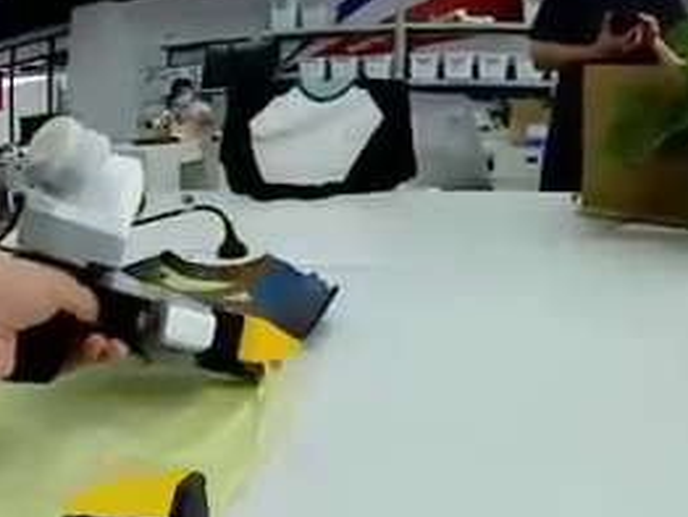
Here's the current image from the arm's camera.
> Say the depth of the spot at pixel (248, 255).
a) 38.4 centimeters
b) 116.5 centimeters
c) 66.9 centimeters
c
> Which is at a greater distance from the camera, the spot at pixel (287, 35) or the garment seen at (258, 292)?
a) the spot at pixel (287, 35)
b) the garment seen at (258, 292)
a
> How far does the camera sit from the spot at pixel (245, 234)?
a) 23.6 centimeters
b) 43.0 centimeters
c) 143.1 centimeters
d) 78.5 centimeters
d
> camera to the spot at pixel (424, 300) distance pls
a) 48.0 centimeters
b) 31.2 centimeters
a
